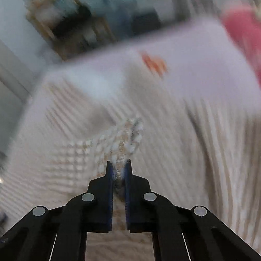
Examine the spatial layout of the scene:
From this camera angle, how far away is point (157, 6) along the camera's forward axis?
3.753 ft

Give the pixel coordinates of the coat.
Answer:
(124,137)

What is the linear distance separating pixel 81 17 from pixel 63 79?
0.718 metres

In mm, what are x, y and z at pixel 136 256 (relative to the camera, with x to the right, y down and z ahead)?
(9, 136, 135)

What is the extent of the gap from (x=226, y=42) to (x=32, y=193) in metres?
0.480

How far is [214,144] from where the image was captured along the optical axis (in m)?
0.167

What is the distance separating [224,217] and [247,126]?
0.382ft

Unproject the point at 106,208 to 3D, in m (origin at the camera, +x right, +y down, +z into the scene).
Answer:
(-0.011, 0.039, 0.074)

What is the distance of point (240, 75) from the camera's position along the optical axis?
8.56 inches

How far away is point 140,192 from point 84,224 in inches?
1.44

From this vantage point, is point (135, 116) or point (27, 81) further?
point (27, 81)

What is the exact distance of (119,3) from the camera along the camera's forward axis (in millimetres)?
1115

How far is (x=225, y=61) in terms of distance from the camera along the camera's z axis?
9.63 inches

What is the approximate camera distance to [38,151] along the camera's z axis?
0.278m

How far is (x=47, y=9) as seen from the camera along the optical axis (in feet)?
3.220

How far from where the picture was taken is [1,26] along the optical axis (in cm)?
78.2

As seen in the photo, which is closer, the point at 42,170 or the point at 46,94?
the point at 42,170

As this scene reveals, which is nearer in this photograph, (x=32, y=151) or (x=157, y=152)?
(x=157, y=152)
